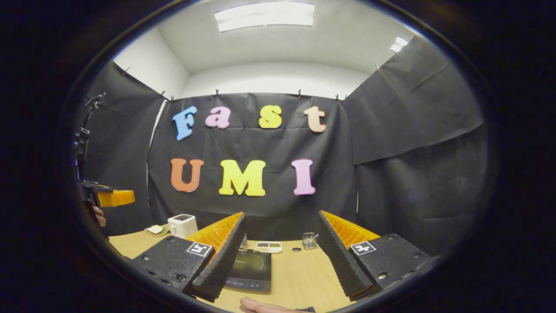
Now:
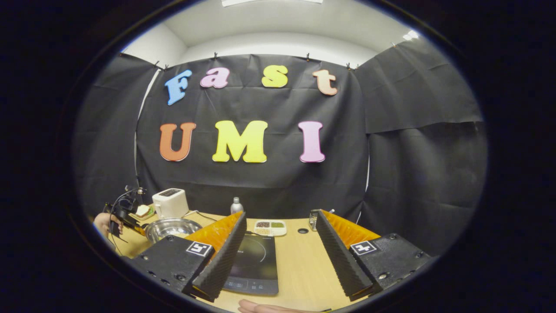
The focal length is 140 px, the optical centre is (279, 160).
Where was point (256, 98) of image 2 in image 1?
[255, 139]
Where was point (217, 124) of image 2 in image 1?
[222, 163]
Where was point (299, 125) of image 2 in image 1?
[293, 163]
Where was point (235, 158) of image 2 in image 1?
[239, 192]
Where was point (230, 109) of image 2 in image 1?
[232, 149]
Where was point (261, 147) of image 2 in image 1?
[260, 183]
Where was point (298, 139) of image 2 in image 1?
[291, 175]
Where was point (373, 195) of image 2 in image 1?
[363, 218]
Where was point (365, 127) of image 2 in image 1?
[353, 158]
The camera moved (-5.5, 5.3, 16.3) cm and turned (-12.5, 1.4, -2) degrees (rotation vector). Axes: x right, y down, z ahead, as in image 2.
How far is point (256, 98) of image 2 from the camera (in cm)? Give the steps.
In image 1: (255, 139)
Lens distortion: too large to triangulate
Estimated depth ≈ 92.2 cm
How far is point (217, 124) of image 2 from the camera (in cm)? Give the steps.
In image 1: (222, 163)
Lens distortion: too large to triangulate
Estimated depth ≈ 88.1 cm
